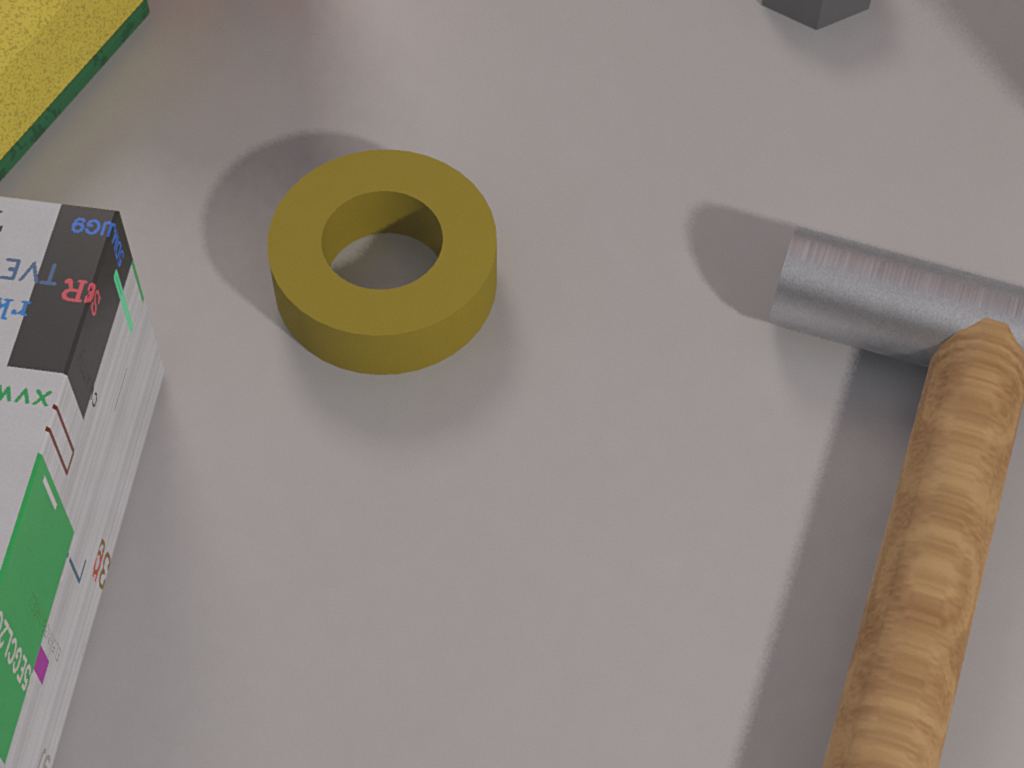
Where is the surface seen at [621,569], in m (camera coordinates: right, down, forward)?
(0.027, 0.046, 0.469)

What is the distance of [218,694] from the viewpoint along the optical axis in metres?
0.45

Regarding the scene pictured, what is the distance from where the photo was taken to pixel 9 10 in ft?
1.69

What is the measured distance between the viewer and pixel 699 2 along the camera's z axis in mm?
568

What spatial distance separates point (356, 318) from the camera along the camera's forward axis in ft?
1.59

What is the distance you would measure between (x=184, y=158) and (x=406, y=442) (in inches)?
4.46

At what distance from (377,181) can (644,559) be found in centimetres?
12.5

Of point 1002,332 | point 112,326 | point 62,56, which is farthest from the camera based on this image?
point 62,56

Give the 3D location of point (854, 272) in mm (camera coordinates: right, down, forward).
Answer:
(88, -29, 484)

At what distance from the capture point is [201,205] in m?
0.53

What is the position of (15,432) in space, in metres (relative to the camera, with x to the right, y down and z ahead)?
(-0.106, 0.010, 0.406)

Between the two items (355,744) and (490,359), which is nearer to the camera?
(355,744)

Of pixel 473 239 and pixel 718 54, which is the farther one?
pixel 718 54

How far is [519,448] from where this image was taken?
19.17 inches

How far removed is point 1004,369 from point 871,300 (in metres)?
0.04

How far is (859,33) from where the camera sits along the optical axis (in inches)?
22.12

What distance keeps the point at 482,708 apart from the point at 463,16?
8.63 inches

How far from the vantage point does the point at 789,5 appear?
0.56 metres

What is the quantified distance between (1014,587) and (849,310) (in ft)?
0.26

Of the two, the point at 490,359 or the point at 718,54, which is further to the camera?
the point at 718,54

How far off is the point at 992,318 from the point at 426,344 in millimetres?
144

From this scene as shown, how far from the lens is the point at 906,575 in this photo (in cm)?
44.2

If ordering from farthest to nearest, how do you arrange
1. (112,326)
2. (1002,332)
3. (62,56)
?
(62,56), (1002,332), (112,326)
